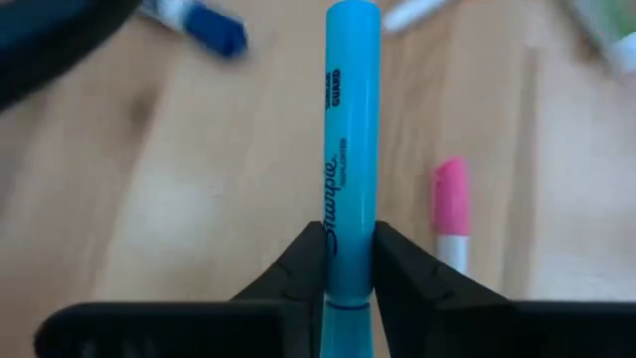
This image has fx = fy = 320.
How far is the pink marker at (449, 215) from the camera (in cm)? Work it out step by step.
Real size: about 1.6 cm
Edges: (432, 216), (468, 215)
Size in the image = sqrt((468 - 432)^2 + (216 - 215)^2) = 36 px
Depth = focal length * real size / size in the image = 320 * 1.6 / 36 = 14.2 cm
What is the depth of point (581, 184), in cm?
16.8
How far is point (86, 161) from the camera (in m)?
0.140
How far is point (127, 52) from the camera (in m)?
0.150
